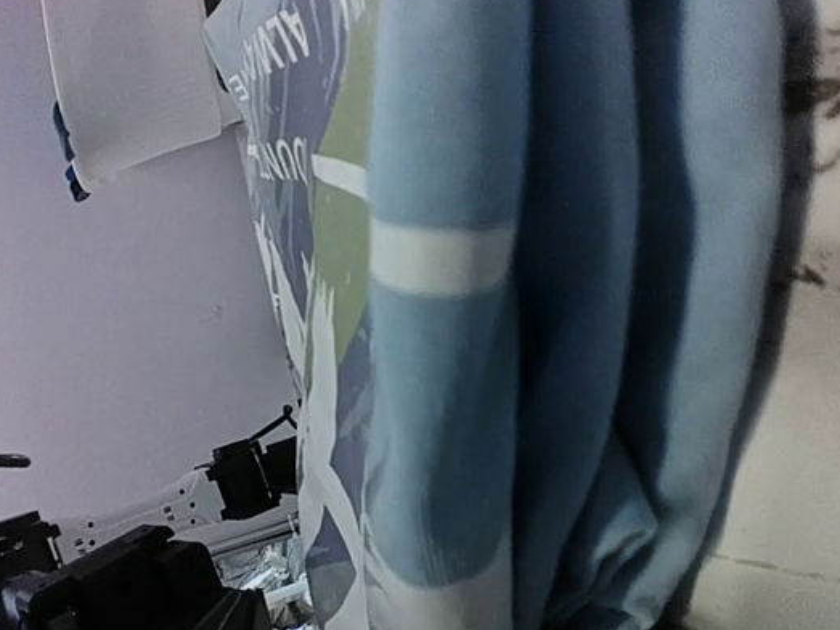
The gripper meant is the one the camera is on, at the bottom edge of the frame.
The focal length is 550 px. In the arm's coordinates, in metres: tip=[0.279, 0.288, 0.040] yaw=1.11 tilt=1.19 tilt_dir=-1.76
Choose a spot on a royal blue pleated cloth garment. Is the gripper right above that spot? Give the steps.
Royal blue pleated cloth garment: at (575, 139)
Going straight down, the gripper lands at: (561, 555)
Gap right in the picture ~ -0.002 m
Gap up in the picture ~ 0.084 m
Picture right, in the arm's axes = (cos(yaw), sin(yaw)) = (cos(1.11), sin(1.11)) = (0.445, 0.896)
Picture up, in the arm's axes = (-sin(yaw), cos(yaw)) = (-0.896, 0.445)
Move = gap right * picture right + gap up * picture up = -0.002 * (0.445, 0.896) + 0.084 * (-0.896, 0.445) = (-0.076, 0.036) m
New position = tip + move = (0.279, 0.288) + (-0.076, 0.036) = (0.203, 0.324) m
Distance to move = sqrt((-0.076)**2 + 0.036**2) = 0.084 m
Lined up (within 0.02 m)? 0.084 >= 0.02, so no
